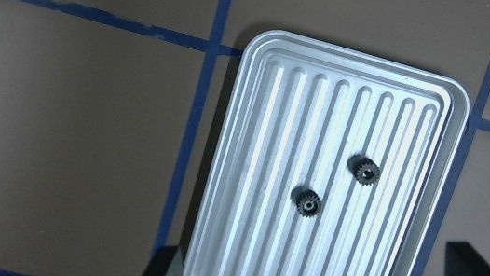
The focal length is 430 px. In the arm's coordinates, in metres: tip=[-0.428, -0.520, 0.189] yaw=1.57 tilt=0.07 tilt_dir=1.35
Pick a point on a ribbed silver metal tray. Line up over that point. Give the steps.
Ribbed silver metal tray: at (277, 107)
Spot straight below the gripper: (274, 134)
Error right in the image ≈ 0.002 m
Error up in the image ≈ 0.024 m
Image right, in the arm's axes = (cos(yaw), sin(yaw)) = (cos(1.57), sin(1.57)) = (0.001, 1.000)
Image up, in the arm's axes = (-sin(yaw), cos(yaw)) = (-1.000, 0.001)
Move = error right × image right + error up × image up = 0.002 × (0.001, 1.000) + 0.024 × (-1.000, 0.001) = (-0.024, 0.002) m
New position = tip + move = (-0.428, -0.520) + (-0.024, 0.002) = (-0.452, -0.518) m
Length of the move = √((-0.024)² + 0.002²) = 0.024 m
Lined up to begin with (within 0.02 m)? 0.024 ≥ 0.02, so no
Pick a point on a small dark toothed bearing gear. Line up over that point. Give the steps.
Small dark toothed bearing gear: at (307, 203)
Spot straight below the gripper: (274, 134)
Error right in the image ≈ 0.027 m
Error up in the image ≈ -0.063 m
Image right, in the arm's axes = (cos(yaw), sin(yaw)) = (cos(1.57), sin(1.57)) = (0.001, 1.000)
Image up, in the arm's axes = (-sin(yaw), cos(yaw)) = (-1.000, 0.001)
Move = error right × image right + error up × image up = 0.027 × (0.001, 1.000) + (-0.063) × (-1.000, 0.001) = (0.063, 0.027) m
New position = tip + move = (-0.428, -0.520) + (0.063, 0.027) = (-0.365, -0.493) m
Length of the move = √(0.063² + 0.027²) = 0.069 m
Lined up to begin with (within 0.02 m)? 0.069 ≥ 0.02, so no
